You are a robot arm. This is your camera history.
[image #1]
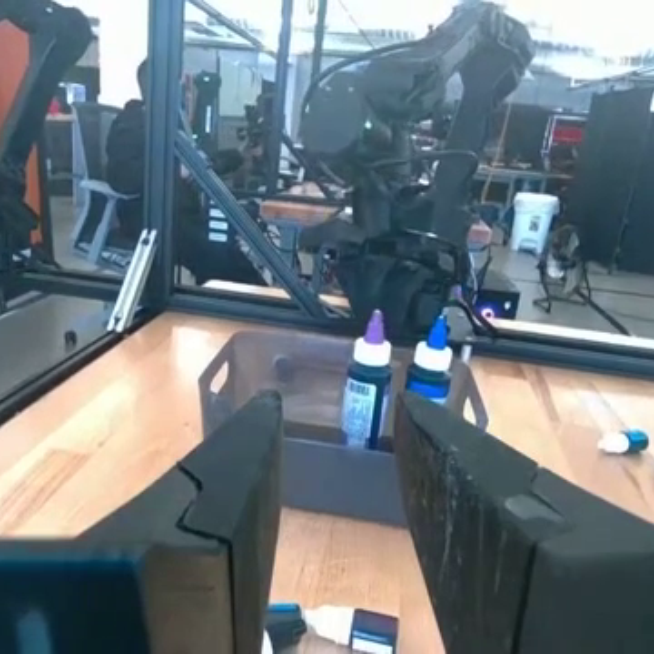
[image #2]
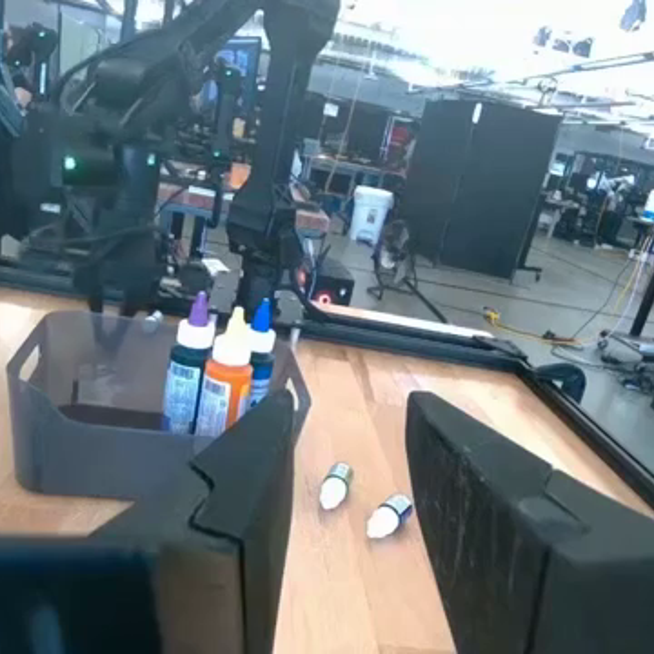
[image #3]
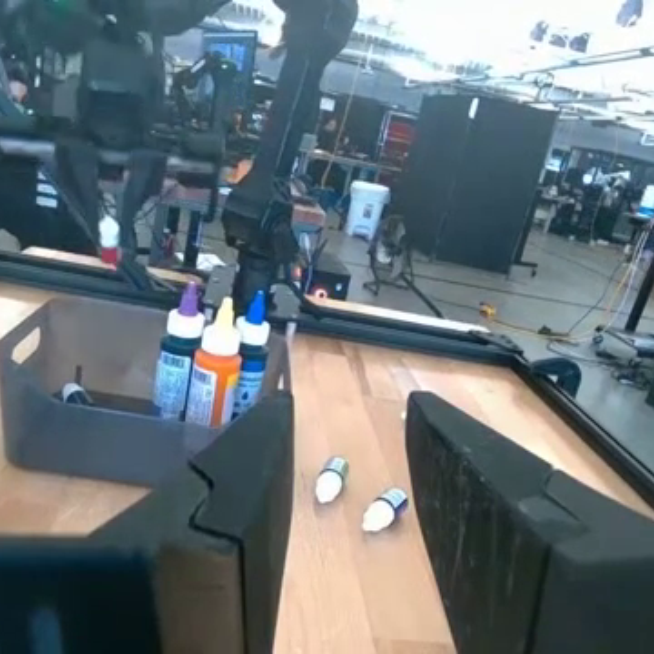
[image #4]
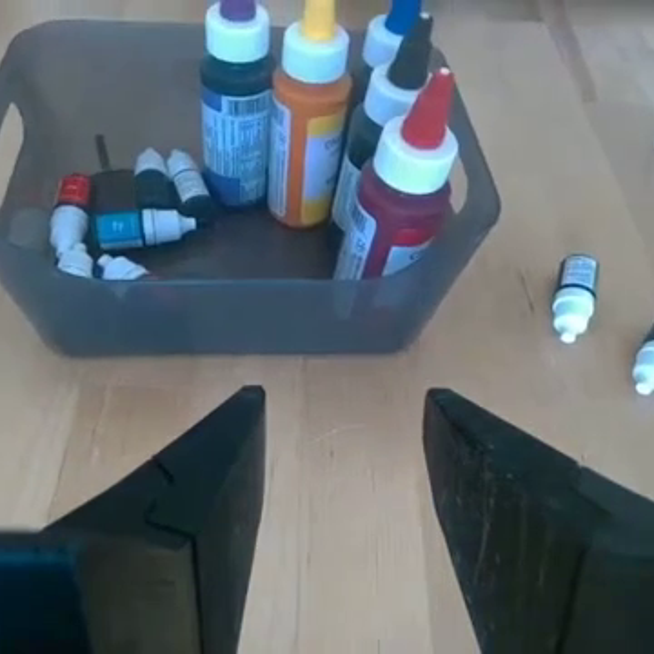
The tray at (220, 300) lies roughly 11 cm from the fingertips.
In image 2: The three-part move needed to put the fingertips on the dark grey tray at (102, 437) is 13 cm left, 13 cm down and 21 cm forward.
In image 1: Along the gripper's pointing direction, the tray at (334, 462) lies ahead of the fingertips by 22 cm.
